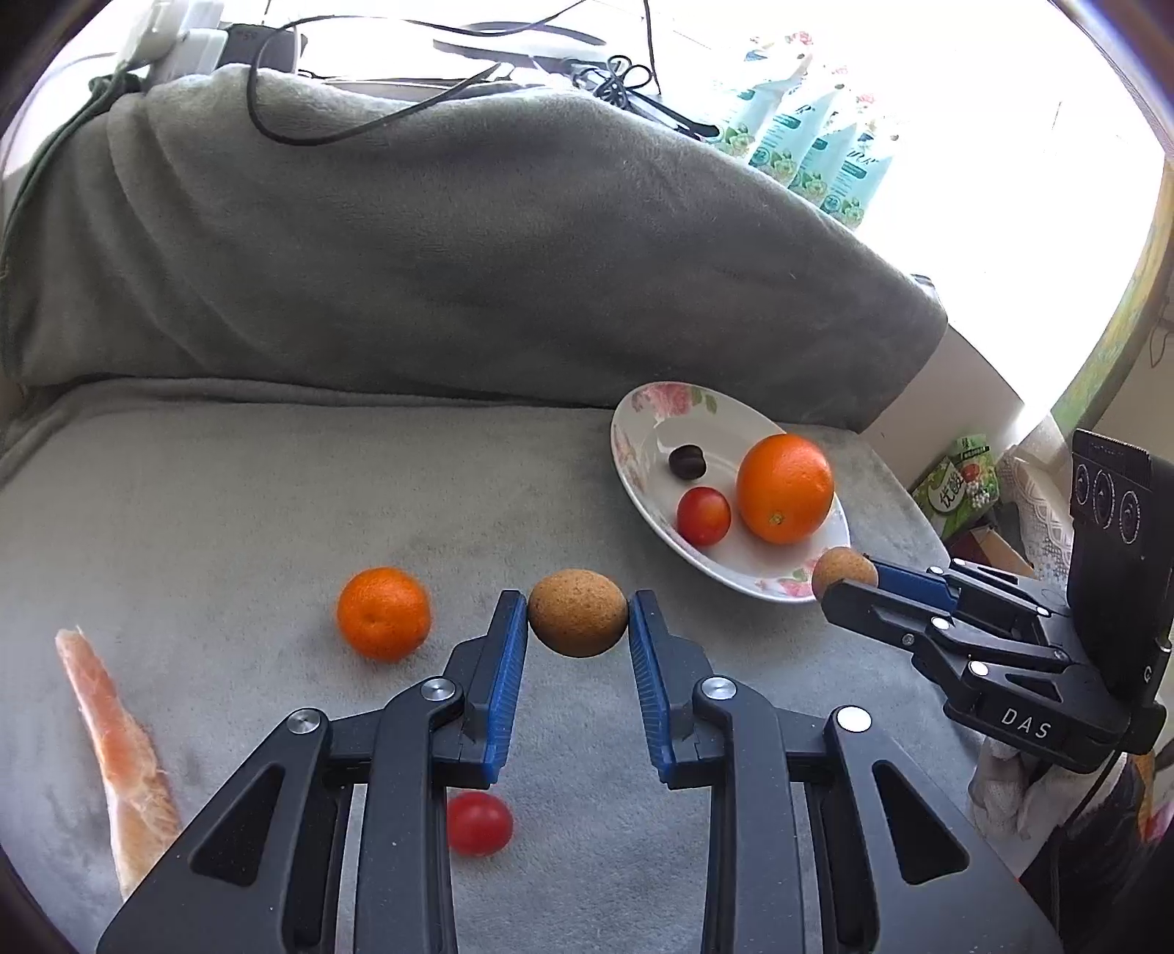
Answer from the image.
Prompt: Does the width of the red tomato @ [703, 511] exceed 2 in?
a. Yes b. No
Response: b.

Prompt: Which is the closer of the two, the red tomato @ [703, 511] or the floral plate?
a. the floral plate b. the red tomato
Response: b.

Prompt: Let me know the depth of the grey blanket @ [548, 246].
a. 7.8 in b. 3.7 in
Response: a.

